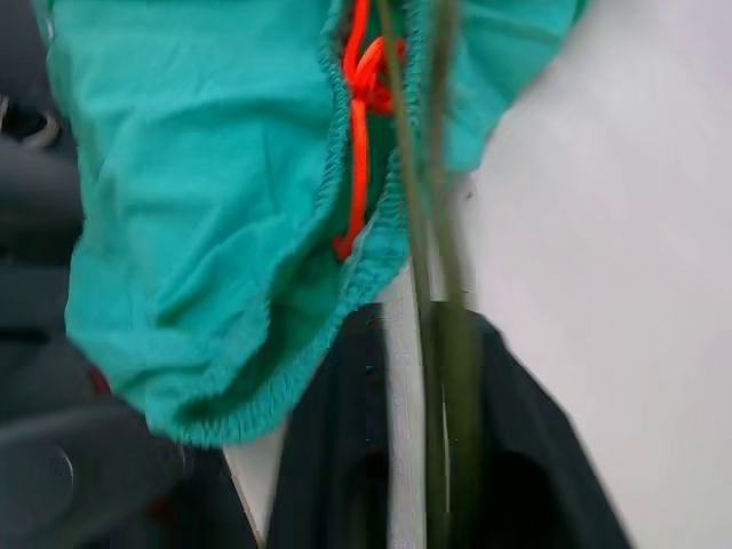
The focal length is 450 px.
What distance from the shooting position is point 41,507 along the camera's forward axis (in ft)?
0.86

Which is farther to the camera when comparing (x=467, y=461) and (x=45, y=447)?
(x=45, y=447)

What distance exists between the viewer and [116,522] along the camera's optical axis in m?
0.31

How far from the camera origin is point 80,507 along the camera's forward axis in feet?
0.93

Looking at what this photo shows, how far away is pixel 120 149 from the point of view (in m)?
0.18

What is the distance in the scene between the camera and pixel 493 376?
7.0 cm

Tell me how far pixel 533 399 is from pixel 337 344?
0.109ft

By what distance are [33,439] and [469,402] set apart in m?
0.32

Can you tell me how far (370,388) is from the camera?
69 mm

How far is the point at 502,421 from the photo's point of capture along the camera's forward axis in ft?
0.21

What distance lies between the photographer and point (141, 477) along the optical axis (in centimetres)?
33.2

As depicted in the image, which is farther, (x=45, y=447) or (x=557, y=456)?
(x=45, y=447)

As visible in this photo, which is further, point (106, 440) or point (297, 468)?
point (106, 440)

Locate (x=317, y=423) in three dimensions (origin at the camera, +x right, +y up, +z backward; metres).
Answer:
(-0.006, -0.022, -0.066)

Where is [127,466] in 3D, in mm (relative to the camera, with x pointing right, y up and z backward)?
(-168, -139, -322)

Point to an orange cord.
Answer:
(360, 127)
